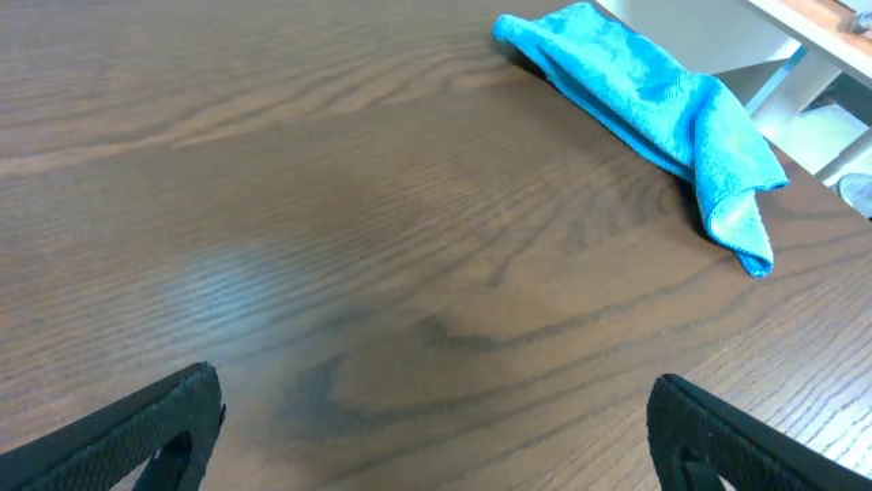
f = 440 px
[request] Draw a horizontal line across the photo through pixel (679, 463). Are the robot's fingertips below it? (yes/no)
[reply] no
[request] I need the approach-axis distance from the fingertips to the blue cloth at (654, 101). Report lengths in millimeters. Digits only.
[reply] 318
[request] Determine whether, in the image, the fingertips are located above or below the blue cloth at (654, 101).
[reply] below
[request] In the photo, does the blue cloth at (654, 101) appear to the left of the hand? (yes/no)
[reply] no
